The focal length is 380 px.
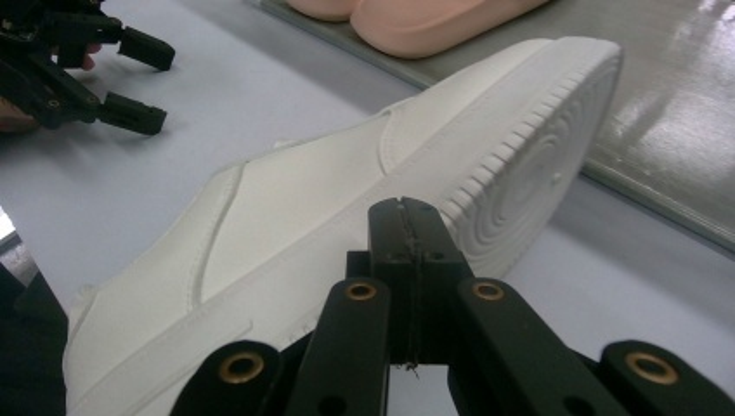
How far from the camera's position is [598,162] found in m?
0.236

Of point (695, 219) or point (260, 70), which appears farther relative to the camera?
point (260, 70)

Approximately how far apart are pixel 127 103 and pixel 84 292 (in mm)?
134

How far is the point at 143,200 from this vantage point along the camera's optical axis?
0.861ft

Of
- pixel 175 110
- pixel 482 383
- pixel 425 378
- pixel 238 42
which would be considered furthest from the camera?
pixel 238 42

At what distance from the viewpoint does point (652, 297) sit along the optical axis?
0.196 m

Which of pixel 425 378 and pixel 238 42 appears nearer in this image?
pixel 425 378

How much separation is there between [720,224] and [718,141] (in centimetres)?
6.9

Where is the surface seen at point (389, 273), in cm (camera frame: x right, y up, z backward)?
(0.5, -1.4, -7.8)

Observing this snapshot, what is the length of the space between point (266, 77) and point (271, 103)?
3.4 cm

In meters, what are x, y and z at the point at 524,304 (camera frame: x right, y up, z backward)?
(0.028, -0.017, -0.068)

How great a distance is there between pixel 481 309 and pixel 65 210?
12.03 inches

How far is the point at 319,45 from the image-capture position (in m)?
0.338

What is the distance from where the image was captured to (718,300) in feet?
0.631

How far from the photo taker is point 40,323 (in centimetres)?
22.1

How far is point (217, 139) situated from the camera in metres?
0.288

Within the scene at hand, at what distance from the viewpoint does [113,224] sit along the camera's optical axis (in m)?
0.254

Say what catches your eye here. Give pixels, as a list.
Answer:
- ribbed sole (522,165)
